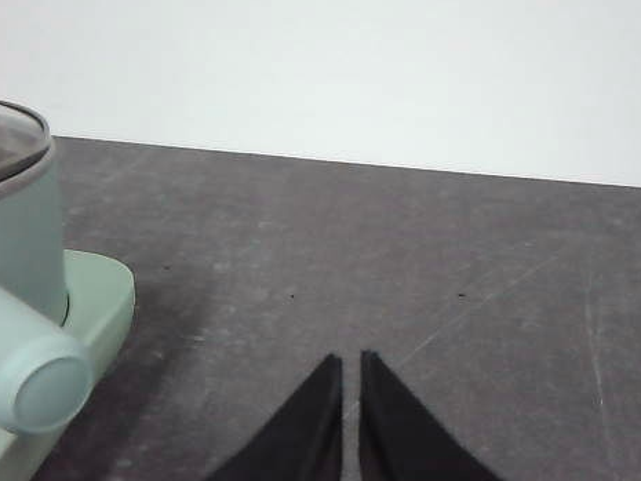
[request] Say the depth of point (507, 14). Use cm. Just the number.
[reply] 64.6
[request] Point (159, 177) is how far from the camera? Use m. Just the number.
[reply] 0.663
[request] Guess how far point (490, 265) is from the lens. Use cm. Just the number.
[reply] 51.8
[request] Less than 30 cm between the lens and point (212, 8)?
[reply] No.
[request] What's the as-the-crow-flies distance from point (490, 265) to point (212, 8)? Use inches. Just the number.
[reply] 16.3
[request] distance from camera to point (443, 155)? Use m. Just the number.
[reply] 0.724
